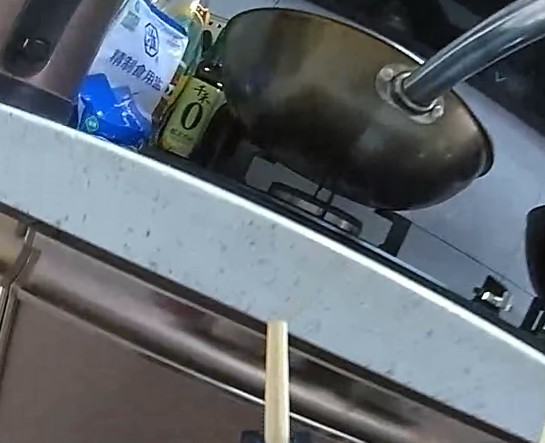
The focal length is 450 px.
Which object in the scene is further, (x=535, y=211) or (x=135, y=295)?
(x=535, y=211)

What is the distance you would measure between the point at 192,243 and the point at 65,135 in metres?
0.081

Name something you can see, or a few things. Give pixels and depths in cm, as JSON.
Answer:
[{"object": "salt bag", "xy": [129, 72], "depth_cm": 44.0}, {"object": "white-topped kitchen counter", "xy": [152, 197], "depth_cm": 19.5}, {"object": "pale wooden chopstick", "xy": [277, 382], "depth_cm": 12.1}]

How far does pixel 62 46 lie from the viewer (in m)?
0.276

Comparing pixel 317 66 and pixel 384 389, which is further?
pixel 317 66

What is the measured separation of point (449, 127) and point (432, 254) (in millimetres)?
455

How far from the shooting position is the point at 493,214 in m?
0.787

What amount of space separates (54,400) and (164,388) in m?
0.065

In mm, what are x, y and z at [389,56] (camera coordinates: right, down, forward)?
(92, -138, 345)

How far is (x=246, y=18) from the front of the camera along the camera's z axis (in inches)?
16.30

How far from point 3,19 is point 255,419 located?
30.1 centimetres

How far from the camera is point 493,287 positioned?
1.209 feet

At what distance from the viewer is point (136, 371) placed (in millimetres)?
204

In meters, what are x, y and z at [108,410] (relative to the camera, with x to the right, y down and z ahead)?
(-0.085, 0.093, 0.205)

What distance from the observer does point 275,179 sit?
0.586 metres

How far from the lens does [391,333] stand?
0.643 feet

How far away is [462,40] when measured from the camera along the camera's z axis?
0.281 metres

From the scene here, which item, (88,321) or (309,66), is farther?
(309,66)
